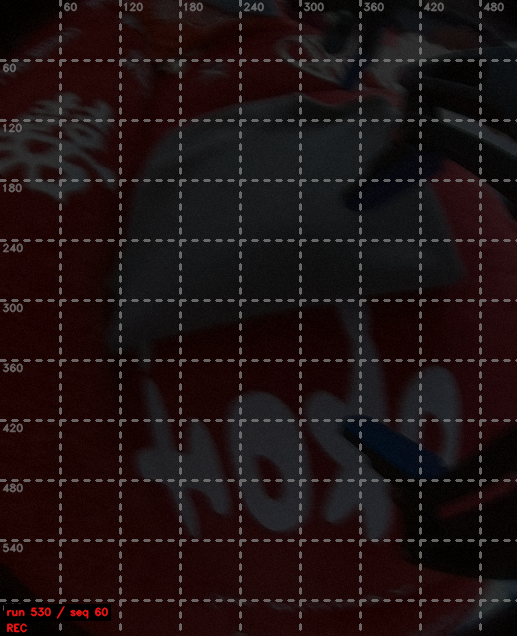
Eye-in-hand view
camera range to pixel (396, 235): 6.1 in.
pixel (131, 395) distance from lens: 8.5 in.
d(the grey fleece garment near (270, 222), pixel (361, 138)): 4.9 in.
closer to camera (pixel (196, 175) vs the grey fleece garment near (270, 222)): The grey fleece garment near (270, 222).
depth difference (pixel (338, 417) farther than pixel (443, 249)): 1.3 in.
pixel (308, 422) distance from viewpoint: 7.3 in.
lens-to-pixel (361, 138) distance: 6.7 in.
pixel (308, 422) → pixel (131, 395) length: 7.0 in.
